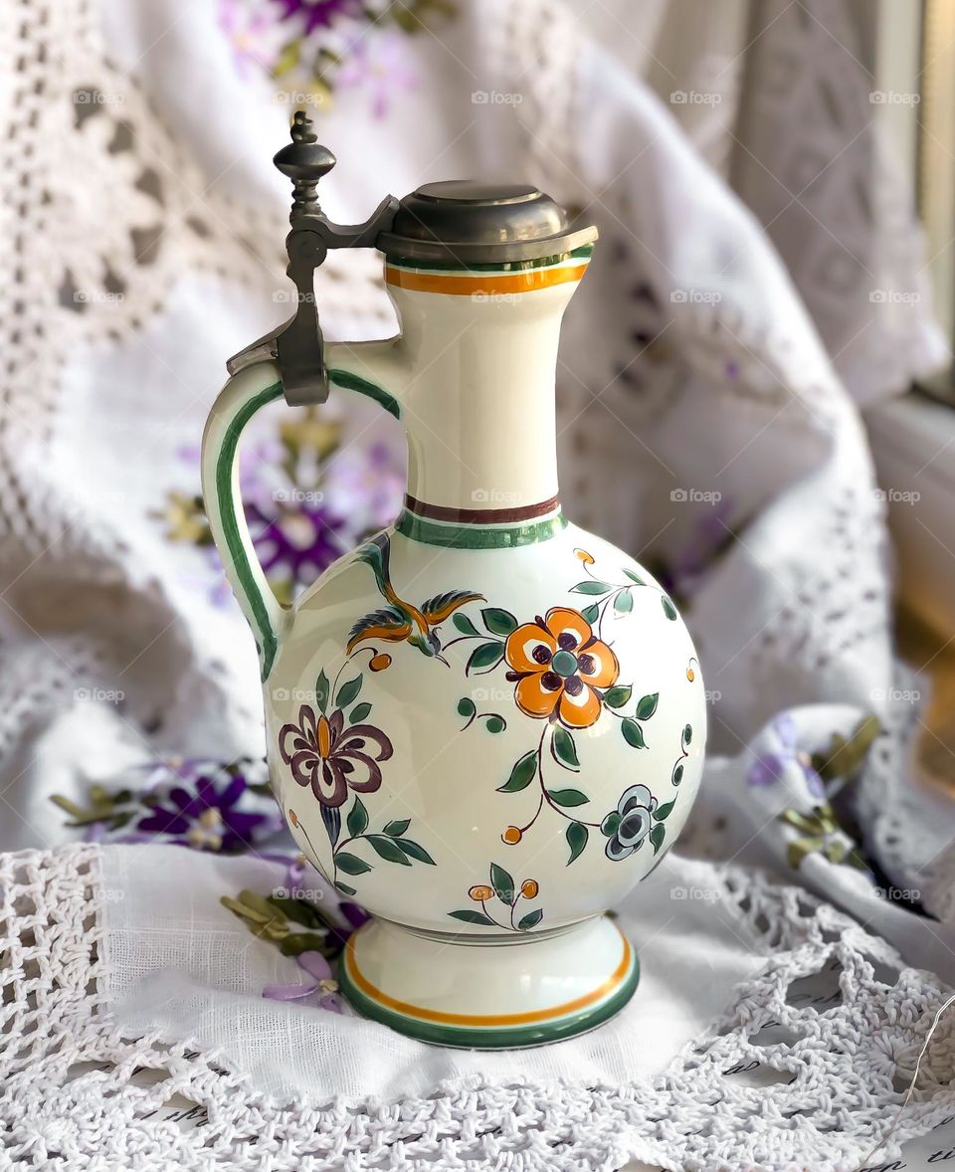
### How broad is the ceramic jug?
0.110 meters

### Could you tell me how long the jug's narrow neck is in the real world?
0.073 meters

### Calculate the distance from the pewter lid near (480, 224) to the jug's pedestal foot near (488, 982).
0.210 meters

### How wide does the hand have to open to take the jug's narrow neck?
0.040 meters

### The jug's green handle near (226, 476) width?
0.054 meters

